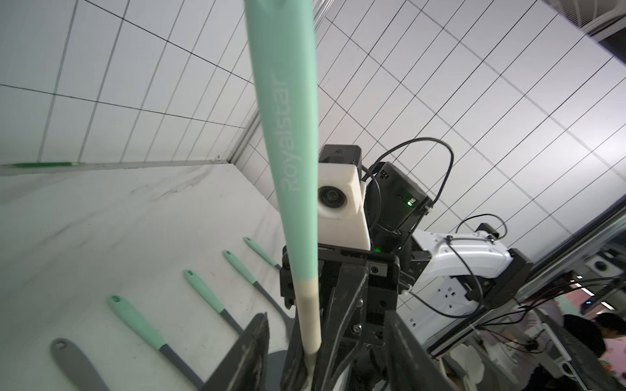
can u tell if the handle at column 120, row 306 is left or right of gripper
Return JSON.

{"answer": "left"}

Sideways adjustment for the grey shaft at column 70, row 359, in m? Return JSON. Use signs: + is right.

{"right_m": -0.313}

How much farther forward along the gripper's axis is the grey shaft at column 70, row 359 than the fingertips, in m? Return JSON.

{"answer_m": 0.095}

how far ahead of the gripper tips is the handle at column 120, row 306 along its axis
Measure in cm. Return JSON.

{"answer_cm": 16.9}

